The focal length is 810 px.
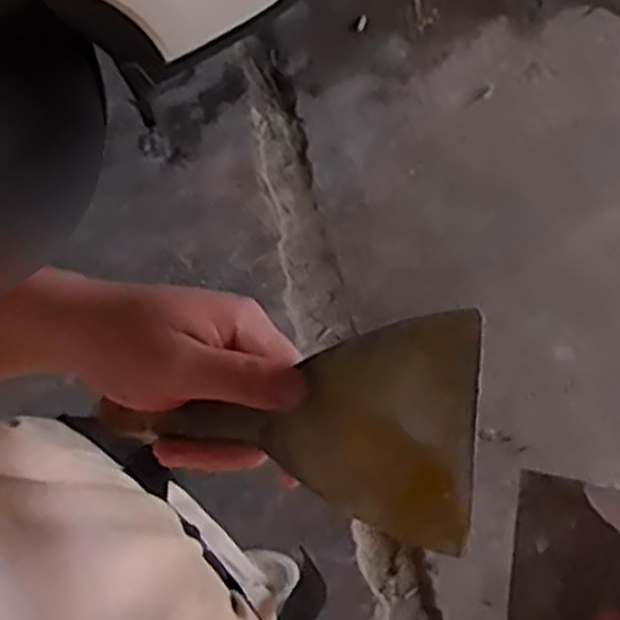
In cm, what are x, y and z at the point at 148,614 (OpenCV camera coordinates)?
(-8.1, 15.3, 40.6)

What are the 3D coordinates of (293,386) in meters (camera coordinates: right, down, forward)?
(-0.007, 0.034, 0.362)

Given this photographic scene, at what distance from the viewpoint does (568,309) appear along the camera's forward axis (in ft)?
5.513

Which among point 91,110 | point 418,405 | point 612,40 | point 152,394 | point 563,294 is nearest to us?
point 418,405

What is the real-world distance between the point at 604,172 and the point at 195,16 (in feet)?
3.232

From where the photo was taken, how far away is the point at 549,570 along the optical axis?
353mm

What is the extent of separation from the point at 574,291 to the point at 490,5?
713mm

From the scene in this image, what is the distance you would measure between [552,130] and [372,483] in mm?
1609

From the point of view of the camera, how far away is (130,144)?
5.810 ft

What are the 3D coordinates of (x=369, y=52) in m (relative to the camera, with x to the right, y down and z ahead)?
(0.137, -0.592, 1.882)

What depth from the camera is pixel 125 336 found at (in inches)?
15.00

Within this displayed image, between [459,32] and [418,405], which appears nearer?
[418,405]

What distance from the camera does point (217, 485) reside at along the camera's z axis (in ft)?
5.179

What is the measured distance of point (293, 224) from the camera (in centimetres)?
176.1

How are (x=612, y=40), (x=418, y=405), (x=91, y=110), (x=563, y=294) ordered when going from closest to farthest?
1. (x=418, y=405)
2. (x=91, y=110)
3. (x=563, y=294)
4. (x=612, y=40)

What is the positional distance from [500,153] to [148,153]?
0.768 m

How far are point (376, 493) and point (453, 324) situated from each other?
77 millimetres

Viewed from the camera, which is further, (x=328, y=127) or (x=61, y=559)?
(x=328, y=127)

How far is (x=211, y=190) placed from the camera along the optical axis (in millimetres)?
1775

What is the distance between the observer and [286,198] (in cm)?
178.0

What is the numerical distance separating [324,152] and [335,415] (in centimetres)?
150.4

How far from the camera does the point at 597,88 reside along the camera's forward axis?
1826 millimetres

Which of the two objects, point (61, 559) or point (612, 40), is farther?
point (612, 40)
